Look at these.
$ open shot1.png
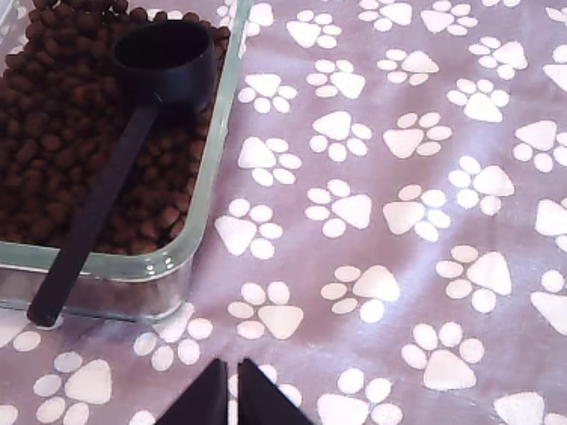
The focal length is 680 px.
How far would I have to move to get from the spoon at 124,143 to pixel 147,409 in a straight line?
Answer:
0.104 m
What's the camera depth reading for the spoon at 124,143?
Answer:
0.264 m
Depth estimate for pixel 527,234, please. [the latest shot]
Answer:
0.325 m
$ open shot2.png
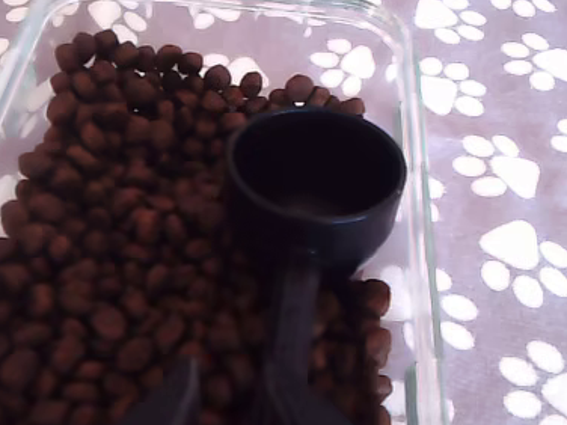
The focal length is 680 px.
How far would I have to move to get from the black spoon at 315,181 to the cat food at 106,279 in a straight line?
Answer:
0.063 m
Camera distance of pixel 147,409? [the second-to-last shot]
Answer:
0.261 m
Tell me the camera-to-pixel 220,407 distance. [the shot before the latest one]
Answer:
0.107 m
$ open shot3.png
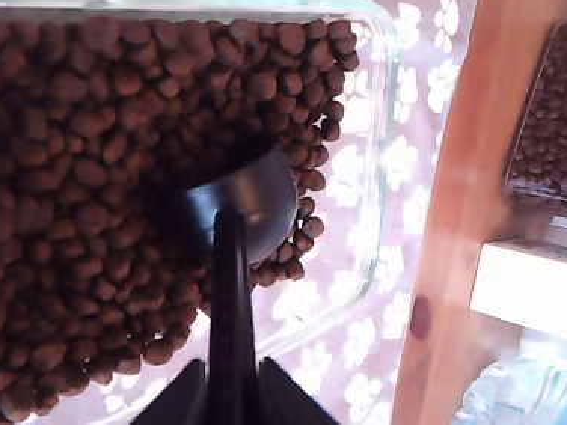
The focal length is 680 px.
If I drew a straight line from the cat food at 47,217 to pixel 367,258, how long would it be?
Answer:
0.242 m
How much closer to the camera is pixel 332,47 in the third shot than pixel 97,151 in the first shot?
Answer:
0.047 m
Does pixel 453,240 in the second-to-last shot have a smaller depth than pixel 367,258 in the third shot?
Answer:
Yes
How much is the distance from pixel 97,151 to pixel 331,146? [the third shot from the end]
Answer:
0.122 m
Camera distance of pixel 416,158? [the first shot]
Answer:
0.349 m
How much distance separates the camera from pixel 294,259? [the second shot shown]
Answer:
0.161 m
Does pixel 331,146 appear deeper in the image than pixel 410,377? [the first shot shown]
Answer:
Yes
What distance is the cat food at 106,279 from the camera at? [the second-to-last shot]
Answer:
0.172 m
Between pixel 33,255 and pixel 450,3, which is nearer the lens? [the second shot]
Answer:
Pixel 33,255
